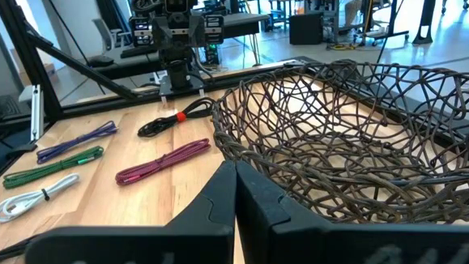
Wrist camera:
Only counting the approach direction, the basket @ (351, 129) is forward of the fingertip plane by 12.7 inches.
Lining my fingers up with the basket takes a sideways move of 9.0 inches to the right.
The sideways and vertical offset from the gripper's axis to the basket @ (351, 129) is 9.0 inches to the right and 4.2 inches down.
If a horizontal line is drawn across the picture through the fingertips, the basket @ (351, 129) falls above it.
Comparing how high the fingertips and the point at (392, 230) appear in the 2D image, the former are higher.
